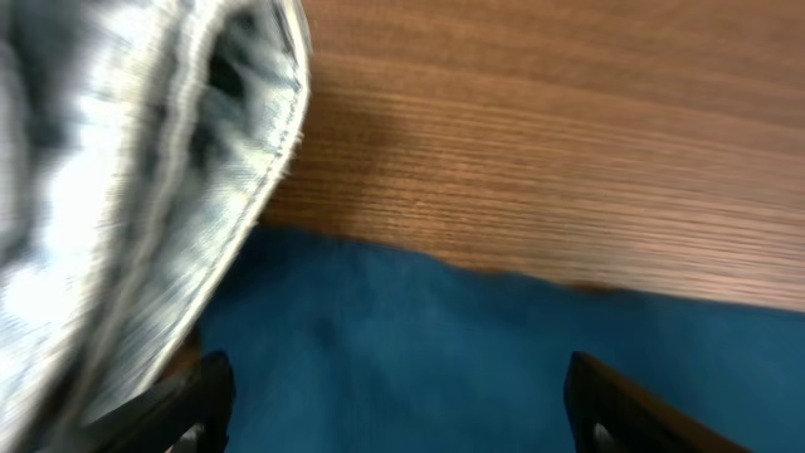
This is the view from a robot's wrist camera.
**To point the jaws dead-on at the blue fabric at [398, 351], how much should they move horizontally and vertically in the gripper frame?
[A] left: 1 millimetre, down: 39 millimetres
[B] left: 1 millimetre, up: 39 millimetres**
[A]

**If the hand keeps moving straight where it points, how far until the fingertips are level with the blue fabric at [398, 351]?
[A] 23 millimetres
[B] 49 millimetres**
[B]

